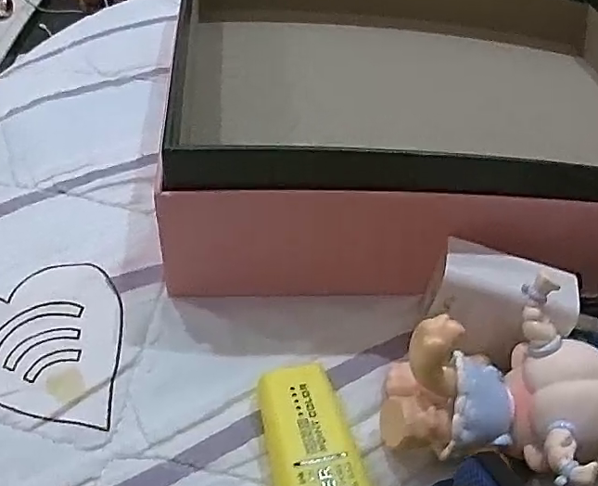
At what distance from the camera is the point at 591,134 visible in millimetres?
295

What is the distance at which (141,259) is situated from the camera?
0.651ft

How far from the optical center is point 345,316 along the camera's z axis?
0.191m

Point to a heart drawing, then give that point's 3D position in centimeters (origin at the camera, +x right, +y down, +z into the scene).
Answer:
[34, 346], at (-8.4, 3.3, 16.7)

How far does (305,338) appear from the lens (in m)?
0.183

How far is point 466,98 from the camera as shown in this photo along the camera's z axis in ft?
0.986

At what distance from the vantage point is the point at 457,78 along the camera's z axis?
1.038ft

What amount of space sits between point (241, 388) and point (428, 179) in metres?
0.084

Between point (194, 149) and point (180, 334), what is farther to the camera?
point (180, 334)

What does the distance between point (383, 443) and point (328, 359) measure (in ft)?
0.108

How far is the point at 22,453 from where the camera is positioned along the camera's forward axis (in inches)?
5.61

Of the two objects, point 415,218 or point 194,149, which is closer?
point 194,149

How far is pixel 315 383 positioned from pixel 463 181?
0.075 metres

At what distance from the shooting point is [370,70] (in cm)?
31.0

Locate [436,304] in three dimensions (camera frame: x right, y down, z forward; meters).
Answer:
(0.043, 0.018, 0.174)

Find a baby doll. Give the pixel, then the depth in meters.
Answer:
(514, 401), 0.152 meters

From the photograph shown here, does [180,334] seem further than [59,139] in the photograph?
No

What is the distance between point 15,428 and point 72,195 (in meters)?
0.104

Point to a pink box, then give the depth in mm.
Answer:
(411, 237), 182 mm

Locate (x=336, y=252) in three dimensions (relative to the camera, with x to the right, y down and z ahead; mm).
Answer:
(12, 3, 184)
